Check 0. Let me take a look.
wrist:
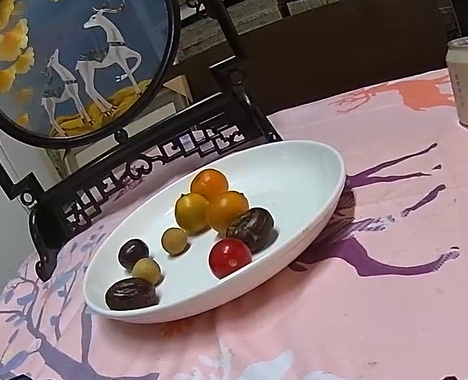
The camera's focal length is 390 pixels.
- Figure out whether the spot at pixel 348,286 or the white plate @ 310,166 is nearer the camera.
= spot at pixel 348,286
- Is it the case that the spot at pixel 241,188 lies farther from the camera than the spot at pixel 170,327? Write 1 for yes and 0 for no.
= 1
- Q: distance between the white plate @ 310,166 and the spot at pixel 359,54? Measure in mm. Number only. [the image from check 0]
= 857
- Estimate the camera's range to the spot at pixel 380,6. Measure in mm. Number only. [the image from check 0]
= 992
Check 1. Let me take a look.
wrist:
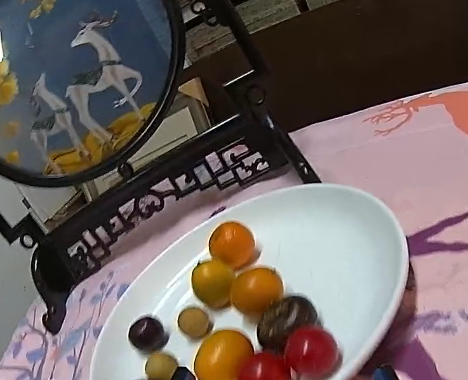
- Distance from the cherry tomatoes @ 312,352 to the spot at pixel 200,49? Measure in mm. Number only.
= 1171
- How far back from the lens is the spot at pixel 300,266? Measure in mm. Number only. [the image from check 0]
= 270
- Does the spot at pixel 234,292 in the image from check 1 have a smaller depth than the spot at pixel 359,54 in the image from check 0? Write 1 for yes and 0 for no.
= 1
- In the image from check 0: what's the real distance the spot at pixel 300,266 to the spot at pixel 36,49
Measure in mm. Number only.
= 468
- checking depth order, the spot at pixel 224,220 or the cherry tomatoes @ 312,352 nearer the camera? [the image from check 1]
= cherry tomatoes @ 312,352
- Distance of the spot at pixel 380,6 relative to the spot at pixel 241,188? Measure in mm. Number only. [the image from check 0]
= 883
